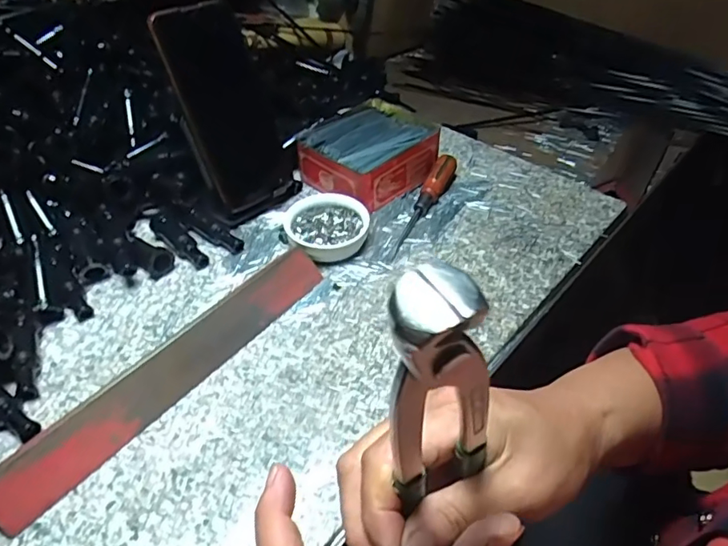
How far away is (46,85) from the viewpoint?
21.55 inches

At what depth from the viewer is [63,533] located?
326mm

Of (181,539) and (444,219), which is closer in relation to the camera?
(181,539)

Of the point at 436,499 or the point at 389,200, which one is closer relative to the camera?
the point at 436,499

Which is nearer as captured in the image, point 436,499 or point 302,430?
point 436,499

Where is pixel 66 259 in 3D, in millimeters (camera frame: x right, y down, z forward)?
(-246, -11, 474)

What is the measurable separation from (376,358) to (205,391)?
0.403 ft

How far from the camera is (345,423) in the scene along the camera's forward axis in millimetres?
371

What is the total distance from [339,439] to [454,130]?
428 mm

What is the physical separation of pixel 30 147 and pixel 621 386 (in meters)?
0.527

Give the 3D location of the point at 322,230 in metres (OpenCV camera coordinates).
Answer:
(-0.037, -0.039, 0.503)

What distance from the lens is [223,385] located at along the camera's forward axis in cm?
39.7

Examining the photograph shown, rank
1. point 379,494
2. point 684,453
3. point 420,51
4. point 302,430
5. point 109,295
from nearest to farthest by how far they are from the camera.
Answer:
point 379,494, point 684,453, point 302,430, point 109,295, point 420,51

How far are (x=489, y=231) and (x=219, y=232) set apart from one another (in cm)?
25.2

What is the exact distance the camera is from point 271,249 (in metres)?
0.505

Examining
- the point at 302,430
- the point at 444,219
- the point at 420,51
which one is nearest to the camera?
the point at 302,430

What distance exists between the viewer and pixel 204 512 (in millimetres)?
330

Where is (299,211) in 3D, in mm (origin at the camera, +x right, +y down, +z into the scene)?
(-58, -56, 509)

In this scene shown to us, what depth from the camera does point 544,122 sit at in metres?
0.727

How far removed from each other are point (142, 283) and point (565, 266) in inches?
14.42

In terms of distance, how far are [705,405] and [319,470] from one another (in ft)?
0.756

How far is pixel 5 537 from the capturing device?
32.5 centimetres

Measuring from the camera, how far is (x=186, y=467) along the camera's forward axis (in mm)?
352
